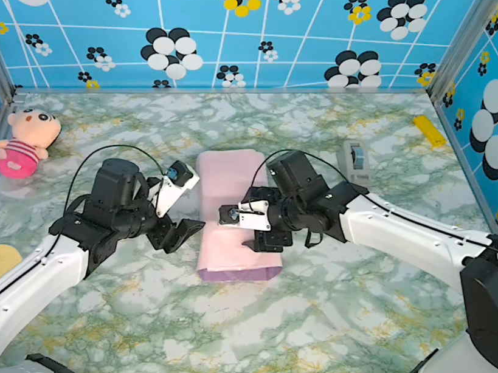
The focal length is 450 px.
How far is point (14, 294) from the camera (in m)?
0.493
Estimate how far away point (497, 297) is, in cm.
44.2
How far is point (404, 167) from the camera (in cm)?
107.2
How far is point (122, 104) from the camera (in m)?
1.205
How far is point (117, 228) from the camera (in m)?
0.651
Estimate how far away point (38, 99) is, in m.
1.215
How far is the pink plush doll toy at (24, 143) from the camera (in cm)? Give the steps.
Real span ≈ 17.6 cm
Opposite edges: (7, 177), (42, 109)
Apparent span = √((42 - 7)² + (177 - 109)²) = 76 px
Distance from the camera = focal length × real span / apparent span = 450 × 17.6 / 76 = 104.2 cm
